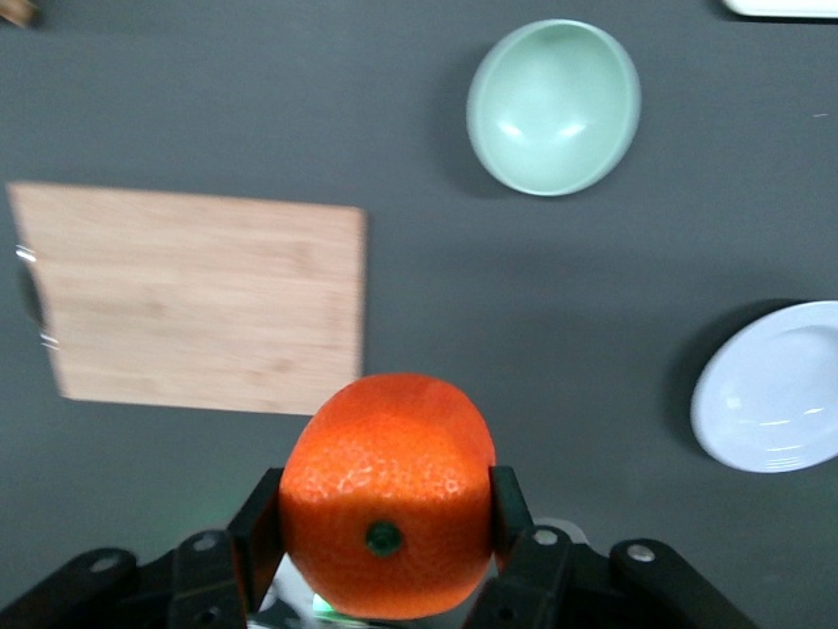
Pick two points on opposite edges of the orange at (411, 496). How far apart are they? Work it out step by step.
True span ≈ 5.8 cm
Opposite edges: (279, 493), (491, 499)
Span in pixels = √((491 - 279)² + (499 - 493)²) = 212 px
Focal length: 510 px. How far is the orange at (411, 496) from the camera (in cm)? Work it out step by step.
Depth = focal length · true span / span in pixels = 510 · 5.8 / 212 = 14.0 cm
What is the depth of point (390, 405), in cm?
15.0
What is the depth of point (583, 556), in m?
0.113
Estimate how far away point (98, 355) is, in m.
0.550
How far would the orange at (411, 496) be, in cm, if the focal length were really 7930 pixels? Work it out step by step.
Depth = focal length · true span / span in pixels = 7930 · 5.8 / 212 = 217.0 cm
